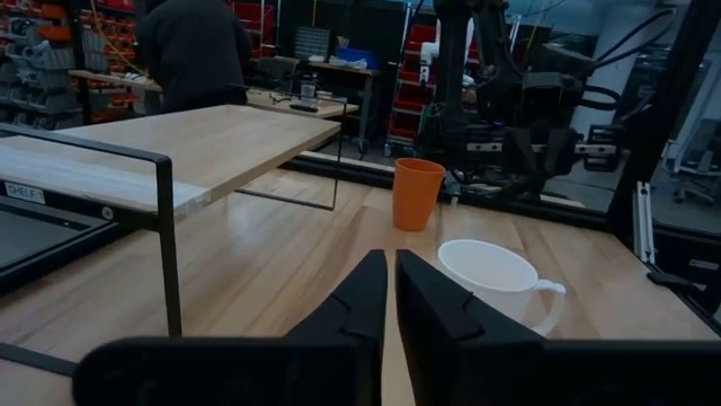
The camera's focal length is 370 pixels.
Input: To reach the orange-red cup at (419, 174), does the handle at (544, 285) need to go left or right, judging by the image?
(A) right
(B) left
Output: B
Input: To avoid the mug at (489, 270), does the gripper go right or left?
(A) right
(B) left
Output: B
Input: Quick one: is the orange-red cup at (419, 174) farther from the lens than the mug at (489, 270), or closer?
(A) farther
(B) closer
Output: A
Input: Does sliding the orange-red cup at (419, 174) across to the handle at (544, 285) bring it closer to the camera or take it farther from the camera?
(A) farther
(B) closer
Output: B
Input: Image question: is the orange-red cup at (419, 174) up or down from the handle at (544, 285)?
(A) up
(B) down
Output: A
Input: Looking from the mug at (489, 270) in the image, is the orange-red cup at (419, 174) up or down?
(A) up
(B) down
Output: A
